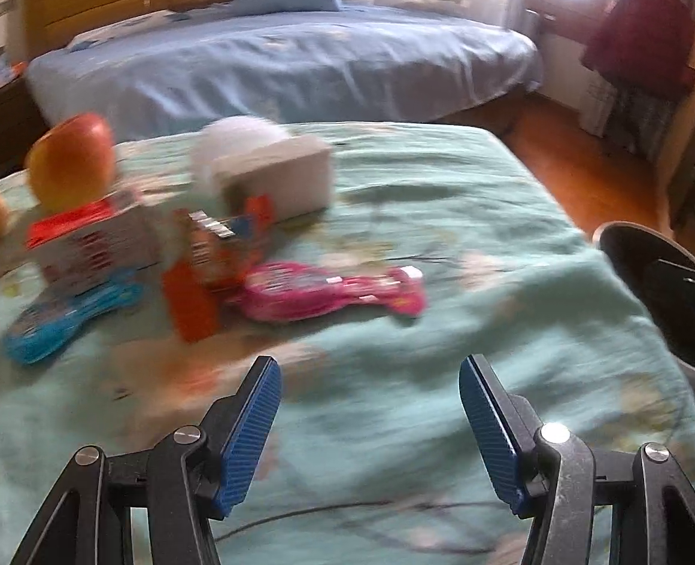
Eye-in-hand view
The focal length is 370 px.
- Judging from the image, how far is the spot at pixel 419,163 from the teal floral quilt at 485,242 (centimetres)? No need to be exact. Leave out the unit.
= 11
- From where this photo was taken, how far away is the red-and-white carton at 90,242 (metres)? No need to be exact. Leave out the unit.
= 0.20
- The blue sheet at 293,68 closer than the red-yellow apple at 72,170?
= No.
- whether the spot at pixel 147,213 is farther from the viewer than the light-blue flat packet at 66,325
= Yes.
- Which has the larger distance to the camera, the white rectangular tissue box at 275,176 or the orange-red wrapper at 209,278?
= white rectangular tissue box
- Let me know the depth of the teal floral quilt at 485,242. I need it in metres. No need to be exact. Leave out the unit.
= 0.25
